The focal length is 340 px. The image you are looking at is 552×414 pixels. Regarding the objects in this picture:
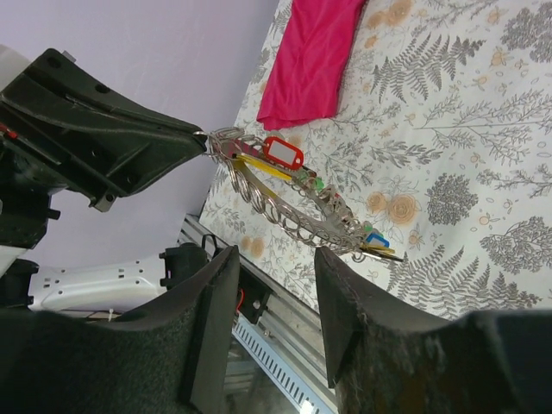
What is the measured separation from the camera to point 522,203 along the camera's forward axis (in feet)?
1.092

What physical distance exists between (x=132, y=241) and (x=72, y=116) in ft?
2.195

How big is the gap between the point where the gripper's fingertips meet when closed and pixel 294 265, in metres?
0.407

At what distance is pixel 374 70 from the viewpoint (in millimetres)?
517

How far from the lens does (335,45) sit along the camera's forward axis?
56.8 centimetres

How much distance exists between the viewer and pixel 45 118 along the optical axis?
206 mm

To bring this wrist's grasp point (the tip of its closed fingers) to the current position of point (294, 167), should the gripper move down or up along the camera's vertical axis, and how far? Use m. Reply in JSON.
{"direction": "up", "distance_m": 0.050}

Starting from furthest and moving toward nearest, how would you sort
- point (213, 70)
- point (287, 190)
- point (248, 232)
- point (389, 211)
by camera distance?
point (213, 70) > point (248, 232) > point (287, 190) > point (389, 211)

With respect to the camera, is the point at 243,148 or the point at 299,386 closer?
the point at 243,148

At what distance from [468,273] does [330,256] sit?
0.294m

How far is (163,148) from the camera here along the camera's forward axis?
22.7cm

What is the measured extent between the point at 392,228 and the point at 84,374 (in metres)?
0.429

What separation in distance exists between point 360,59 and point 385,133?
15.5 cm

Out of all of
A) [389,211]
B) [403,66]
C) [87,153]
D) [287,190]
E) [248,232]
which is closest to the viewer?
[87,153]

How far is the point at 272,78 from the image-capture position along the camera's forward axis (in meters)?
0.688

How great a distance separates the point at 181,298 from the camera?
0.290ft

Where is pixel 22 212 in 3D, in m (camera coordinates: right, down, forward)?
(-0.243, 0.002, 0.317)

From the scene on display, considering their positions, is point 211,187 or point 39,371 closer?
point 39,371

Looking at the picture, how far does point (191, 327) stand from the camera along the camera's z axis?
7.1 centimetres

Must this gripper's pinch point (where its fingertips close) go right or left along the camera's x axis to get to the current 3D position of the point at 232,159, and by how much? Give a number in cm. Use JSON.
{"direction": "left", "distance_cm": 3.1}

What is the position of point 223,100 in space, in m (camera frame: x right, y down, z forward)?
(-0.140, -0.279, 0.852)

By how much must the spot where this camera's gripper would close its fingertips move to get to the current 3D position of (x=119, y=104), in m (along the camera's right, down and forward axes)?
(-0.107, -0.090, 0.076)

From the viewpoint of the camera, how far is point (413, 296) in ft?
1.288

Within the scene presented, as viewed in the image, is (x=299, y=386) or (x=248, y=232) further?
(x=248, y=232)

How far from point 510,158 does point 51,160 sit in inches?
16.42

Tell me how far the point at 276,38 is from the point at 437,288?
634 millimetres

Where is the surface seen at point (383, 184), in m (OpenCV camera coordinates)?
(0.142, -0.036, 0.459)
